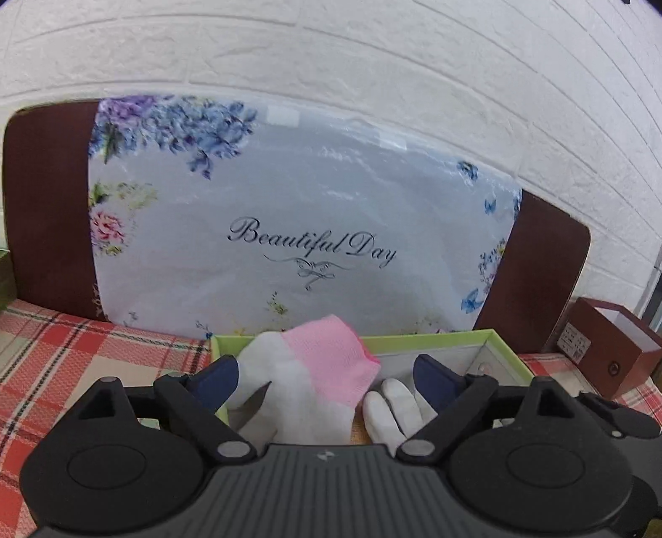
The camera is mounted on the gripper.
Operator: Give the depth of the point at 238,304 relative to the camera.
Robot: 32.3 cm.
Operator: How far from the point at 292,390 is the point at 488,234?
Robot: 28.6 cm.
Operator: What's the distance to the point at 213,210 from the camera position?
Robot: 27.4 cm.
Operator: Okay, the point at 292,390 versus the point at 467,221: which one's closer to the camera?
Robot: The point at 292,390.
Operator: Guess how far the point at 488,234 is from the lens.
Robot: 33.9 cm.
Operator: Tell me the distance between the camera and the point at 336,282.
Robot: 32.9 cm.
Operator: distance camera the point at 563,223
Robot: 35.8 cm.
